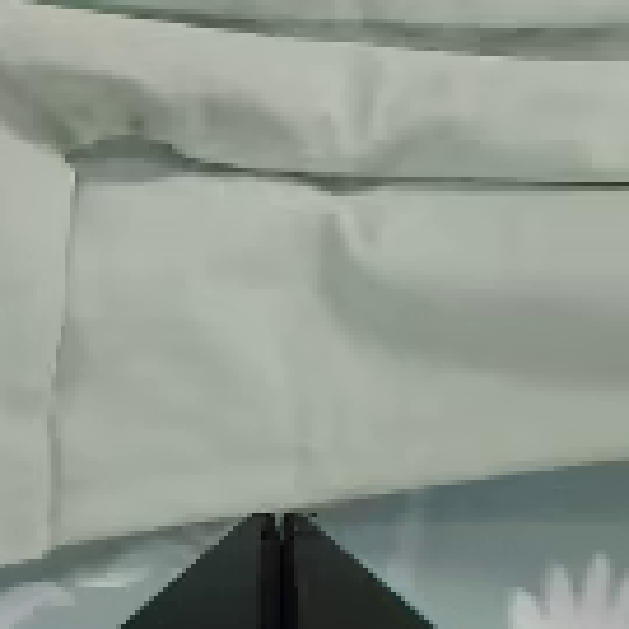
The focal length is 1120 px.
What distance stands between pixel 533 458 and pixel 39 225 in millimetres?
183

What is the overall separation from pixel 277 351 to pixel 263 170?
2.03 inches

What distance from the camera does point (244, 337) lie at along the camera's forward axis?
1.019ft

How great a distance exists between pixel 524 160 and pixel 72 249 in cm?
15.8

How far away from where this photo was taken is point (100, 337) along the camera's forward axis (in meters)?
0.287

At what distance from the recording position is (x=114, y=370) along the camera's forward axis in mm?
289

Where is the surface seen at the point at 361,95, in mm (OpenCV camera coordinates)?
(14, -64, 330)

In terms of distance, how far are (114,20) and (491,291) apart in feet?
0.463

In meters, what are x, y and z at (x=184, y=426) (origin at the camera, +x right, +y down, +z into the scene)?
(-0.035, 0.030, 0.299)

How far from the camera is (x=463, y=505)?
354 mm

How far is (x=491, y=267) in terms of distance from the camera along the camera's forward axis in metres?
0.353

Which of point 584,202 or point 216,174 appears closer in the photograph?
point 216,174

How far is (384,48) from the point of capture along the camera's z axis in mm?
337

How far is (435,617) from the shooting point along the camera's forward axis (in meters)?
0.347

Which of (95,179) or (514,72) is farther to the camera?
(514,72)

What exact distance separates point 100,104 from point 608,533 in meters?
0.231

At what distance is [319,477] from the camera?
32.2 cm

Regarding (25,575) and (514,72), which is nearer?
(25,575)

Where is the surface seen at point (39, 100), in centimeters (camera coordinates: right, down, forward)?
(-6.7, -5.2, 27.6)

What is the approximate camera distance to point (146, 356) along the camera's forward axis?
0.294m

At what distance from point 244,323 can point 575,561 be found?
0.155m
